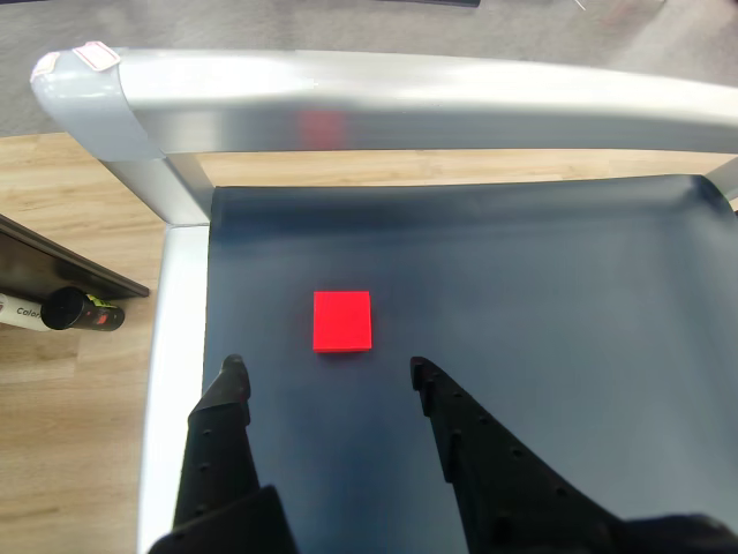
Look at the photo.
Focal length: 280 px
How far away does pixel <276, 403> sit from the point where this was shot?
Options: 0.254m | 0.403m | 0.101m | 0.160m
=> 0.160m
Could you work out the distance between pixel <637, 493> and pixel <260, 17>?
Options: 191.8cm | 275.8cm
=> 191.8cm
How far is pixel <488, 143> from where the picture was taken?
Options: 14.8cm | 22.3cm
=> 14.8cm
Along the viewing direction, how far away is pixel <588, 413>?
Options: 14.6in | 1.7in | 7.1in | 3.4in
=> 7.1in
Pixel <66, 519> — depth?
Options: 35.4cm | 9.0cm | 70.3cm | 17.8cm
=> 70.3cm
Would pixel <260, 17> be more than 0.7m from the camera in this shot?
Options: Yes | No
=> Yes
